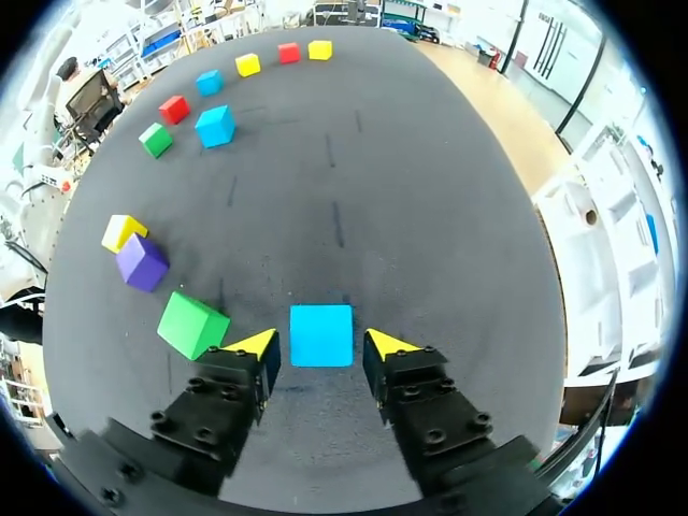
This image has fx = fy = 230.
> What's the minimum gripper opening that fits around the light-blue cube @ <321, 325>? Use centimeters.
3.0 cm.
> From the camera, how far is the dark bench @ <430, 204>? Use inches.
6.5 in.
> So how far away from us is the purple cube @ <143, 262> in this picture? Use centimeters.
11.9 cm.
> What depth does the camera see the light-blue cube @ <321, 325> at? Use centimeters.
10.4 cm.
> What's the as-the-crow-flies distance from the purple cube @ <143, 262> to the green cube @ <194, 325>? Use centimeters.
6.7 cm.
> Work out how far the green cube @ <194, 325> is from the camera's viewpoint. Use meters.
0.102 m.
